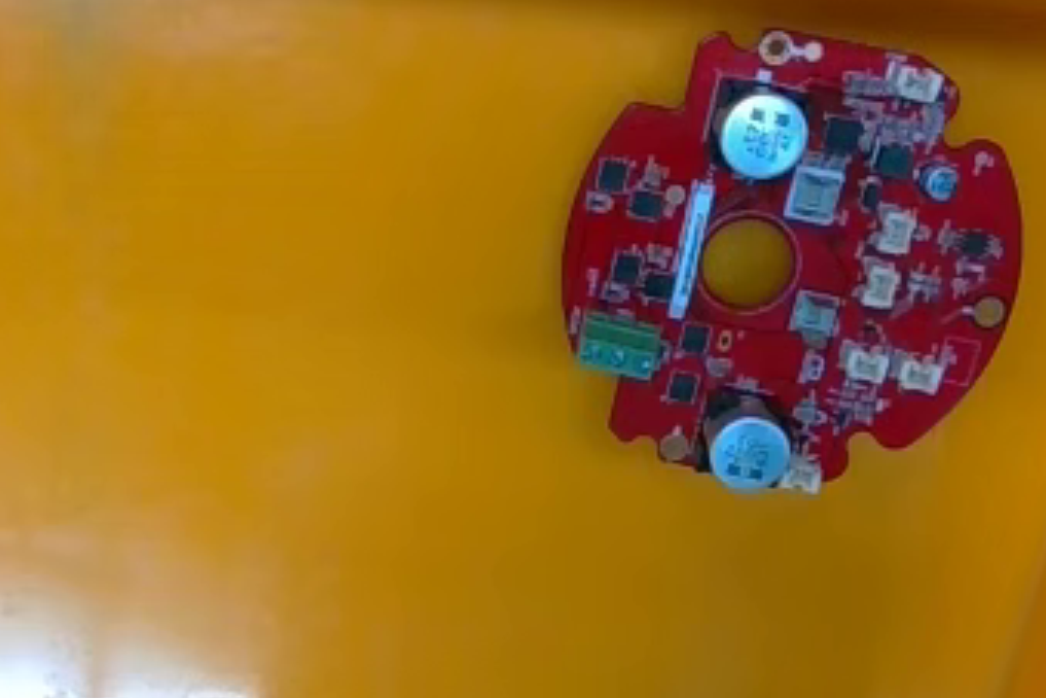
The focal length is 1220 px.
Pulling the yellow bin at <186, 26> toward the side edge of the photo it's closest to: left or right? left
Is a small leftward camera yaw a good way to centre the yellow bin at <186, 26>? yes
